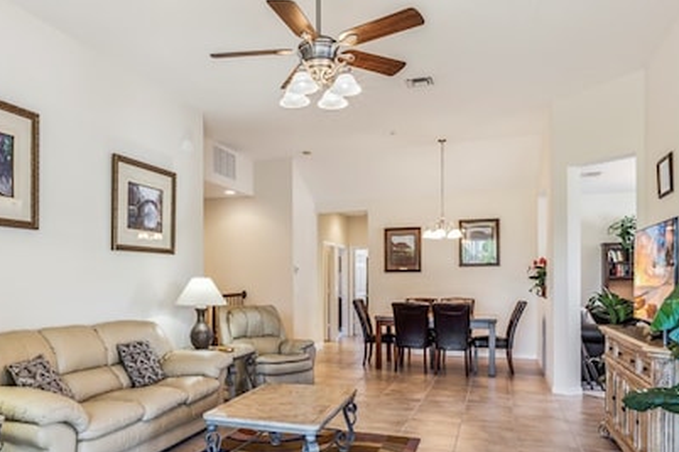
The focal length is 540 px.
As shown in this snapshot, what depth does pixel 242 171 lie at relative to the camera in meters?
8.18

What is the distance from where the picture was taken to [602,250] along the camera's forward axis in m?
9.62

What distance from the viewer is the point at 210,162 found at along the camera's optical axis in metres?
7.14

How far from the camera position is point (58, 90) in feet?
12.9

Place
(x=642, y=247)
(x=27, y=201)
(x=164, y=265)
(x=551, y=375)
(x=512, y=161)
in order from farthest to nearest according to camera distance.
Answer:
(x=512, y=161), (x=551, y=375), (x=164, y=265), (x=642, y=247), (x=27, y=201)

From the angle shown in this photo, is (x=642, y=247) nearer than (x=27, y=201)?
No

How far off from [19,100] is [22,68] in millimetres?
236

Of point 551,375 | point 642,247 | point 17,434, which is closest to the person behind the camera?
point 17,434

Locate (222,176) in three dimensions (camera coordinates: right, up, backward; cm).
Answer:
(-165, 69, -741)

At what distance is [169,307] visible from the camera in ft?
17.1

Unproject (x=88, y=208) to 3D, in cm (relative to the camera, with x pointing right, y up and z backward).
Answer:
(-205, 15, -417)

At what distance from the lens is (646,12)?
4.34 meters

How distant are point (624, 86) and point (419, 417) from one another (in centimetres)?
368

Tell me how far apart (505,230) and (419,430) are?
5.48 metres

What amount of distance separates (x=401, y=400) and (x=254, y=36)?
3.73 meters

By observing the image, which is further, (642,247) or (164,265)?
(164,265)

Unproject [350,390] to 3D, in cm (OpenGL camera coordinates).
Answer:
(7, -123, -395)

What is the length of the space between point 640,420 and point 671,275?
0.93 m

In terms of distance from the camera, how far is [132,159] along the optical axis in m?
4.72

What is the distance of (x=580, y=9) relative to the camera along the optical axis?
4.21m

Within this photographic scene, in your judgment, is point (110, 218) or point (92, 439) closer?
point (92, 439)

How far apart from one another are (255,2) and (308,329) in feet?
20.4

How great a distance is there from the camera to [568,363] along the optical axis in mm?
6067
